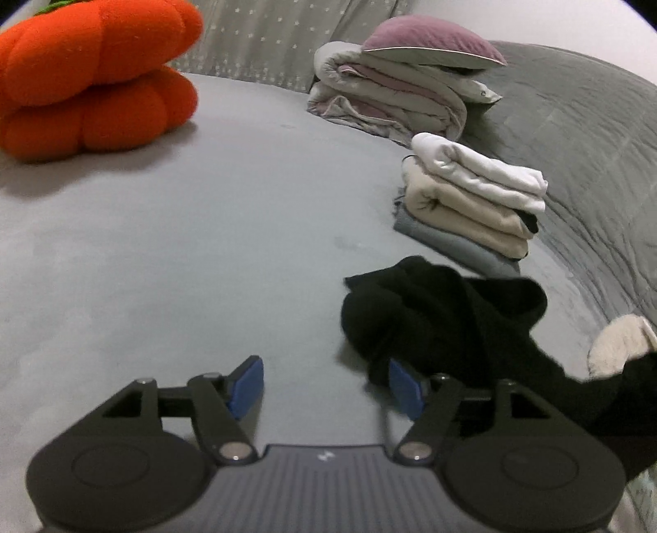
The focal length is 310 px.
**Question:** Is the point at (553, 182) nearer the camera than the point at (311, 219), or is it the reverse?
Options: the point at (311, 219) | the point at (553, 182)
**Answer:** the point at (311, 219)

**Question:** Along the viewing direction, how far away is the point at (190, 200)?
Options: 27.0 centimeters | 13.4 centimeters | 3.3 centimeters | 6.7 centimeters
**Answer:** 27.0 centimeters

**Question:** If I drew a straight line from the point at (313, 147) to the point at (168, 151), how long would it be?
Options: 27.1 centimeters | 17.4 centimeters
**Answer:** 27.1 centimeters

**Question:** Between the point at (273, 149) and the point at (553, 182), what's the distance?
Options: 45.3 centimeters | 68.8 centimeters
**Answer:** 68.8 centimeters

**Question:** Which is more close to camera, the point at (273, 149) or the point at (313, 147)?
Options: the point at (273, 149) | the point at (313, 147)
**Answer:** the point at (273, 149)

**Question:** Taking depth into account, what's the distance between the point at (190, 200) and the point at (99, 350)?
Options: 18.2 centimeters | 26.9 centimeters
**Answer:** 18.2 centimeters

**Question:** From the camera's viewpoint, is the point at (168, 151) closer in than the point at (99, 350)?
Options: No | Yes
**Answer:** No

